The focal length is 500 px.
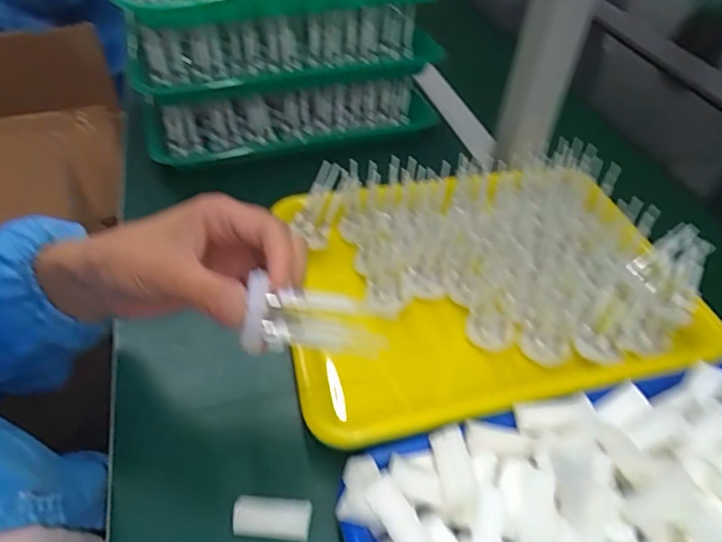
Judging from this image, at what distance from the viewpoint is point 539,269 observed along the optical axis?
43.0cm

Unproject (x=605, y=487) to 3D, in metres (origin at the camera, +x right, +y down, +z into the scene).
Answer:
(0.150, 0.132, 0.302)

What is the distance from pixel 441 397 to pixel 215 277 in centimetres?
17.6

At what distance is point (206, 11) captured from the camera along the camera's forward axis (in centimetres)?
44.1

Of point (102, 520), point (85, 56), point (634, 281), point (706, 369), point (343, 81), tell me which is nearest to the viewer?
point (102, 520)

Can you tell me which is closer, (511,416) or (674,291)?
(511,416)

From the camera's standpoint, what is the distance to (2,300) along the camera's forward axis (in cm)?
30.8

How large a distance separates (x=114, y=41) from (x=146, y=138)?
568 mm

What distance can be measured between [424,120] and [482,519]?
490 mm

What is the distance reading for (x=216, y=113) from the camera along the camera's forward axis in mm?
564

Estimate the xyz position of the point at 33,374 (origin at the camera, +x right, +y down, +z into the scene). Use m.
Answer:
(-0.218, 0.069, 0.347)

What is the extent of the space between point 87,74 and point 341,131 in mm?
656

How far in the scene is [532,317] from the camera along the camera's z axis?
1.293 feet

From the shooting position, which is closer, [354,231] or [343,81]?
[354,231]

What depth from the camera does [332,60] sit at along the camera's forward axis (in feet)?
1.809

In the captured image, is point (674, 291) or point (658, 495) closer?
point (658, 495)

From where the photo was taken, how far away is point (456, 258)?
1.433ft

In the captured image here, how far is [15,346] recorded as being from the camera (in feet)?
1.065

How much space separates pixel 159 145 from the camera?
1.890ft

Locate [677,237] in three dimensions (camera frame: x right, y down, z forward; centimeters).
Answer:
(27.3, -2.9, 42.2)

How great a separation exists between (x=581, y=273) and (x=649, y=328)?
0.078 m

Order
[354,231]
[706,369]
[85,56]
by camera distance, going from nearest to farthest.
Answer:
[706,369], [354,231], [85,56]

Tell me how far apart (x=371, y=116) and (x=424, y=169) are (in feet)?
0.691
